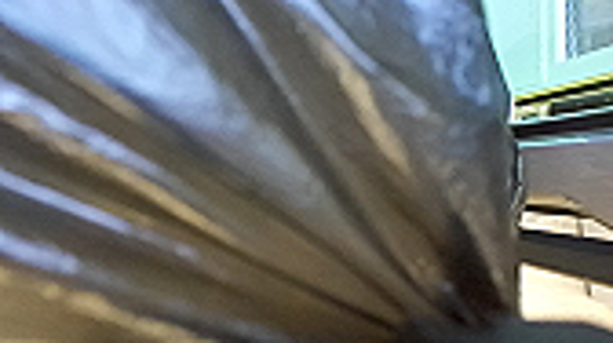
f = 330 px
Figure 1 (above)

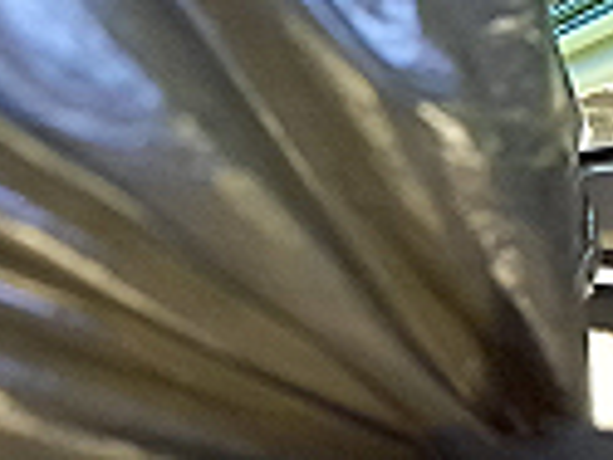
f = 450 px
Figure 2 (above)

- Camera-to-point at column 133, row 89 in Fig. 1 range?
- ~7.8 cm
